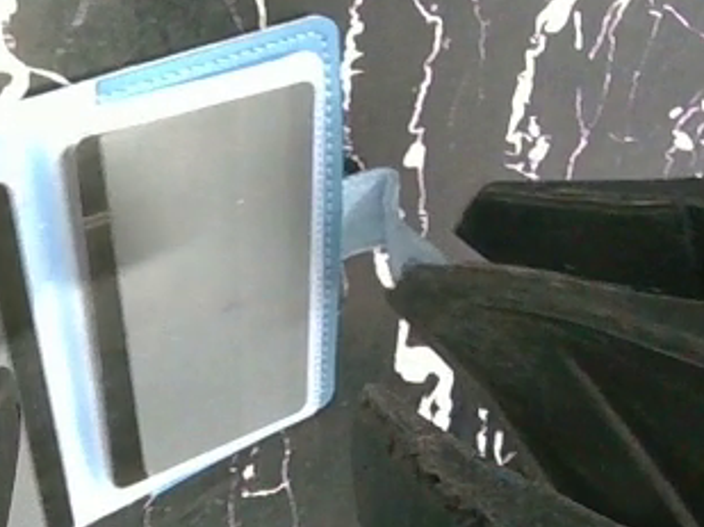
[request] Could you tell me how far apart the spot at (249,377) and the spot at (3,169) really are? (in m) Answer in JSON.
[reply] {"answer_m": 0.085}
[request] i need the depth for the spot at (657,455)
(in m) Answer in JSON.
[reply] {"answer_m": 0.165}
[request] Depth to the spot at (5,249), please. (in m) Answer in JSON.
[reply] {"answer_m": 0.147}
